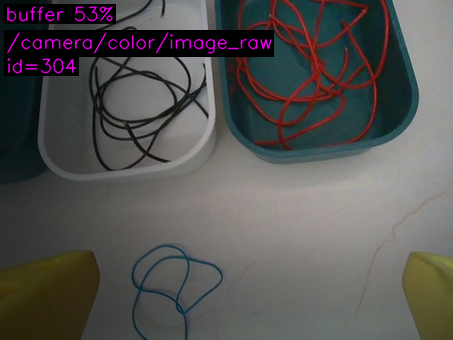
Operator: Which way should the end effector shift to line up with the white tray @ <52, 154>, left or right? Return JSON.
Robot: {"value": "left"}
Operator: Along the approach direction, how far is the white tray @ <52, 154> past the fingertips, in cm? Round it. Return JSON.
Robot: {"value_cm": 18}
